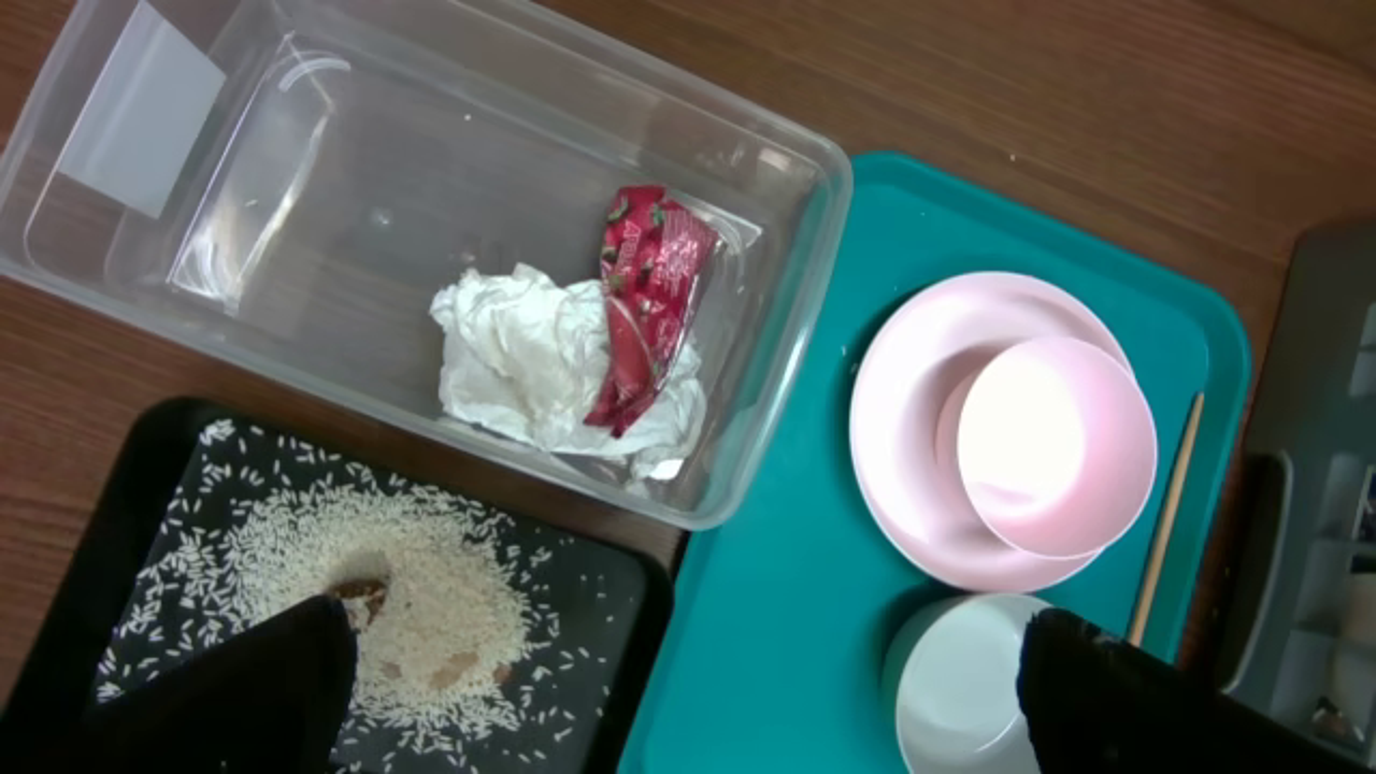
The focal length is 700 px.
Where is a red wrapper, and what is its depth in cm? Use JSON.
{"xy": [656, 239], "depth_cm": 36.0}
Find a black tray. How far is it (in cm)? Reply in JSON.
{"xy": [164, 454], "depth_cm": 35.3}
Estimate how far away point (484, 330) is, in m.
0.34
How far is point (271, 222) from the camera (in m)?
0.37
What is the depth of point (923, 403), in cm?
41.1
